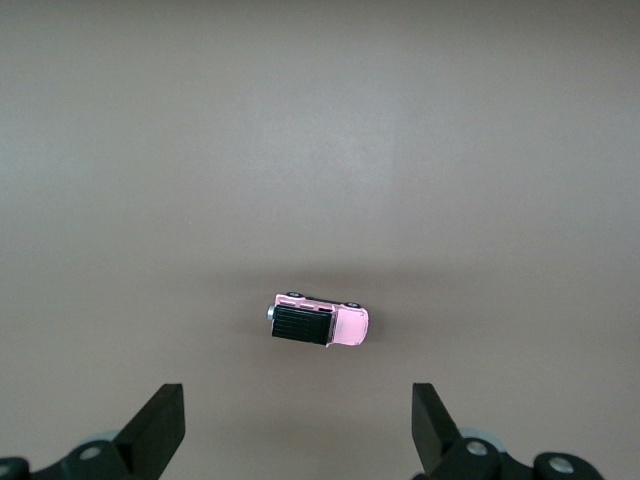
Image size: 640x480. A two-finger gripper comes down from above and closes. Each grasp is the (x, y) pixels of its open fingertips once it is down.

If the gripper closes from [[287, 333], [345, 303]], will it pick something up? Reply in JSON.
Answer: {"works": false, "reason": "too_narrow"}

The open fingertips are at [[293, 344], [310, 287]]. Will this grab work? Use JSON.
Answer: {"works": true}

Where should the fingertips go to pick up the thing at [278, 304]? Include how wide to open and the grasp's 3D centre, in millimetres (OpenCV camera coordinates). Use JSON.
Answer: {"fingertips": [[310, 349], [322, 286]], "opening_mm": 88, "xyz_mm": [-9, 98, 511]}

